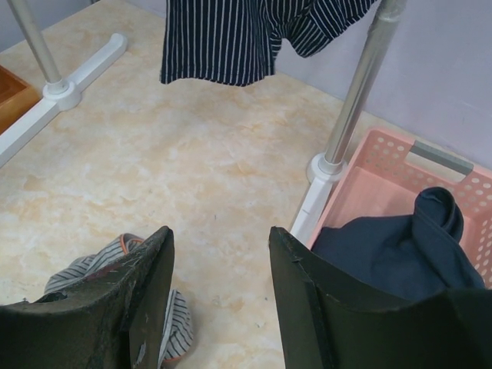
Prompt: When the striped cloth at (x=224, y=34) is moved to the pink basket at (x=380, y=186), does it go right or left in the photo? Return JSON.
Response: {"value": "right"}

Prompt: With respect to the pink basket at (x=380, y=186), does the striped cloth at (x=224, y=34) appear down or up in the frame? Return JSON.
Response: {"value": "up"}

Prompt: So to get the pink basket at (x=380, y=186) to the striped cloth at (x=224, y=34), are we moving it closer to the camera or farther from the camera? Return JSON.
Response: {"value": "closer"}

